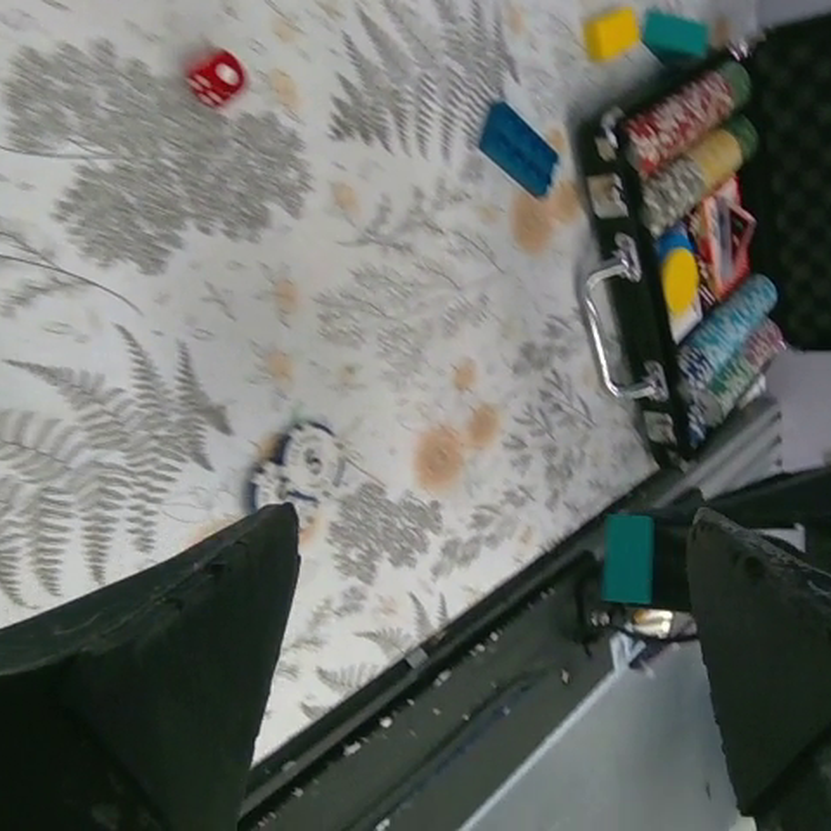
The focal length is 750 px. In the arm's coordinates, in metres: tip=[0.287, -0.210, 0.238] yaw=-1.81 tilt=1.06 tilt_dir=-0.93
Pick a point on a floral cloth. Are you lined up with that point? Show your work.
Floral cloth: pixel (108, 281)
Spot straight below the gripper: (66, 418)
Error right in the picture: about 0.019 m
Error up in the picture: about 0.054 m
Picture right, in the arm's axes = (cos(yaw), sin(yaw)) = (cos(-1.81), sin(-1.81)) = (-0.237, -0.972)
Picture up, in the arm's axes = (-sin(yaw), cos(yaw)) = (0.972, -0.237)
Move = error right * picture right + error up * picture up = 0.019 * (-0.237, -0.972) + 0.054 * (0.972, -0.237) = (0.048, -0.031) m
Goal = tip + move = (0.287, -0.210) + (0.048, -0.031) = (0.335, -0.241) m
Distance to move = sqrt(0.048^2 + (-0.031)^2) = 0.057 m
Lined up (within 0.02 m)? 0.057 >= 0.02, so no
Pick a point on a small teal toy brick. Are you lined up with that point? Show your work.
Small teal toy brick: pixel (511, 142)
Spot straight below the gripper: (66, 418)
Error right in the picture: about 0.258 m
Error up in the picture: about 0.147 m
Picture right, in the arm's axes = (cos(yaw), sin(yaw)) = (cos(-1.81), sin(-1.81)) = (-0.237, -0.972)
Picture up, in the arm's axes = (-sin(yaw), cos(yaw)) = (0.972, -0.237)
Move = error right * picture right + error up * picture up = 0.258 * (-0.237, -0.972) + 0.147 * (0.972, -0.237) = (0.082, -0.286) m
Goal = tip + move = (0.287, -0.210) + (0.082, -0.286) = (0.369, -0.496) m
Distance to move = sqrt(0.082^2 + (-0.286)^2) = 0.298 m
Lined up (within 0.02 m)? 0.298 >= 0.02, so no
